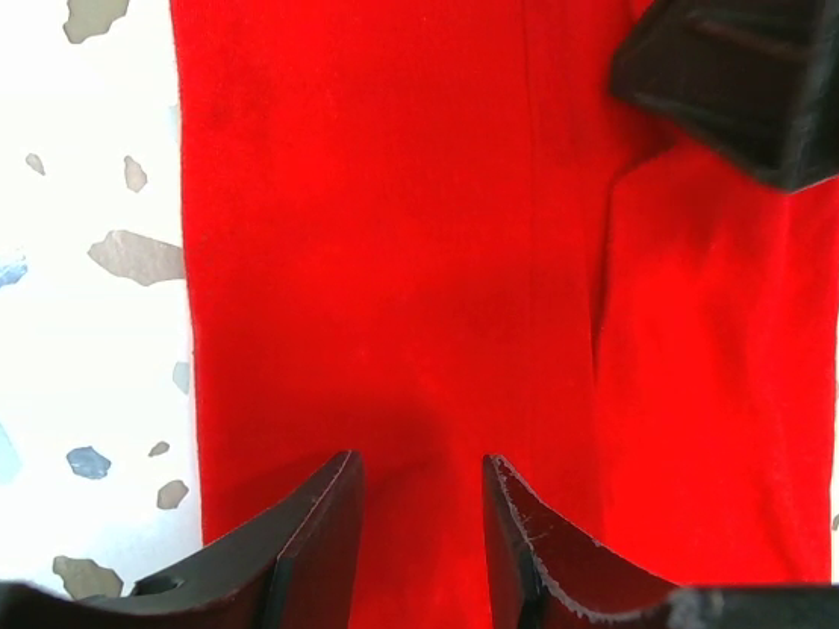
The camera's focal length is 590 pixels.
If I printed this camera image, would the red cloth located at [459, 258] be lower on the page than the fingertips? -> no
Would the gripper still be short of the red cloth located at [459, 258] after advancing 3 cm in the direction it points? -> yes
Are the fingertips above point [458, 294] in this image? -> no
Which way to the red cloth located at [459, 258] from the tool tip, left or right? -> right
